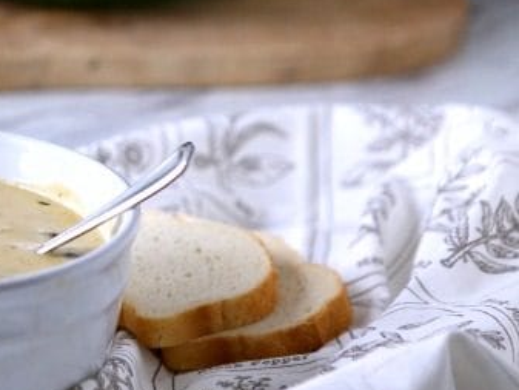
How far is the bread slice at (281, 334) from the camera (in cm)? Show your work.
Opposite edges: (283, 242), (173, 371)
Physical size ≈ 6.7 cm
Apparent size = √((283 − 173)² + (371 − 242)²) = 170 px
Focal length ≈ 2500 px
Distance = focal length × physical size ÷ apparent size = 2500 × 6.7 ÷ 170 = 98.5 cm
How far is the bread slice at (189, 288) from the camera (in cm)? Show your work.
Opposite edges: (124, 290), (277, 289)
Physical size ≈ 6.1 cm
Apparent size = √((277 − 124)² + (290 − 289)²) = 153 px
Distance = focal length × physical size ÷ apparent size = 2500 × 6.1 ÷ 153 = 99.7 cm
